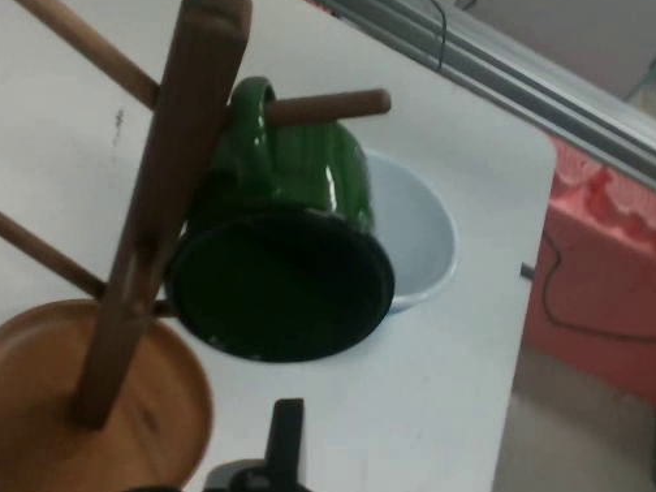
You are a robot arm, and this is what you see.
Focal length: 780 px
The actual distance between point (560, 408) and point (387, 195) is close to 94.1 cm.
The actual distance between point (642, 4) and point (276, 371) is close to 82.7 cm.
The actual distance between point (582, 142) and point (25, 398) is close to 80.6 cm.
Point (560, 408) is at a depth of 143.3 cm.
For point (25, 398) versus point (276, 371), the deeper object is point (276, 371).
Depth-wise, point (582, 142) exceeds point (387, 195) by 40.8 cm.
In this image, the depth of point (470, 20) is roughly 102.5 cm.
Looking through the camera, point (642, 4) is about 109.4 cm away.
